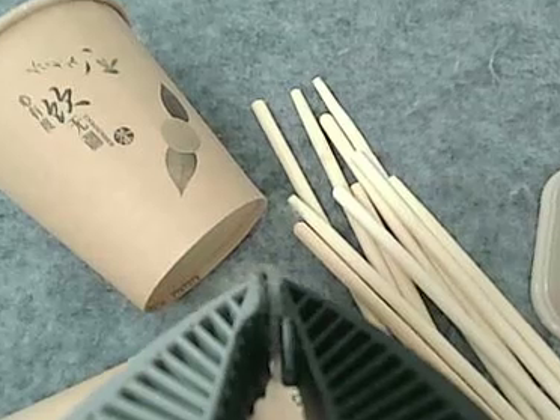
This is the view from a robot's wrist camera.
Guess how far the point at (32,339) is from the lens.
That's 24.2 centimetres.
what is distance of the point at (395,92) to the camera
The camera is 26.9 centimetres from the point at (395,92).
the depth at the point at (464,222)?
About 25.3 centimetres.
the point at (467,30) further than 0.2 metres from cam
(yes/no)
yes
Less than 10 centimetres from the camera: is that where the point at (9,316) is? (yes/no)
no
